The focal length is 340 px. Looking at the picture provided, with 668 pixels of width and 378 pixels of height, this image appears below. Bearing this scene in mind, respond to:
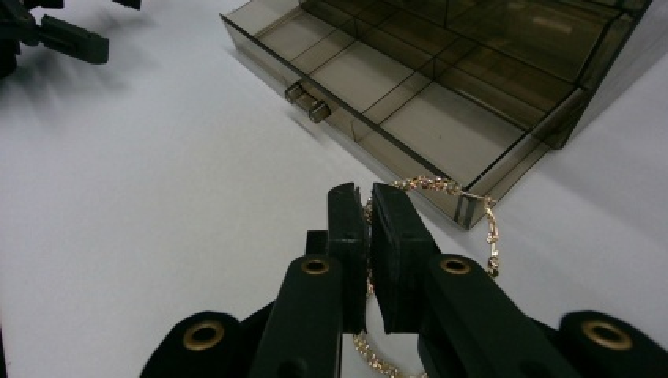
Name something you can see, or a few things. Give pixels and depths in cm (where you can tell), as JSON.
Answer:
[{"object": "gold chain bracelet", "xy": [493, 241]}, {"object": "open bottom drawer", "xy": [410, 101], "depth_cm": 20.9}]

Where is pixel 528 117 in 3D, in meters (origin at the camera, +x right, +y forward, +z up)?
(0.100, 0.175, 0.037)

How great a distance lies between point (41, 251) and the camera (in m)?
0.198

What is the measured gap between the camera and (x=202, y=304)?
0.532 ft

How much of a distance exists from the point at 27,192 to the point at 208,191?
0.135 meters

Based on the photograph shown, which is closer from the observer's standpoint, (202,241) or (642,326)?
(642,326)

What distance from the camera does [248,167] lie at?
205 millimetres

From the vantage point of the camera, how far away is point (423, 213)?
0.551 ft

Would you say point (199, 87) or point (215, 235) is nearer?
point (215, 235)

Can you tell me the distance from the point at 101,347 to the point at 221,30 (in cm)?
25.4

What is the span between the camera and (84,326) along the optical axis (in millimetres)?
166

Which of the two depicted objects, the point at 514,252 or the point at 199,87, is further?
the point at 199,87

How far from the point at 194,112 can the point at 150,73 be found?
77 millimetres

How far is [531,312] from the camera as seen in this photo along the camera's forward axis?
0.136 m

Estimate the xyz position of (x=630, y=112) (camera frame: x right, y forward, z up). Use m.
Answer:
(0.156, 0.178, 0.040)

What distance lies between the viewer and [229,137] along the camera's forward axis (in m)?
0.222

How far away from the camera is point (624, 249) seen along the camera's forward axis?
0.143m

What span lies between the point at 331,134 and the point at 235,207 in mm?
70
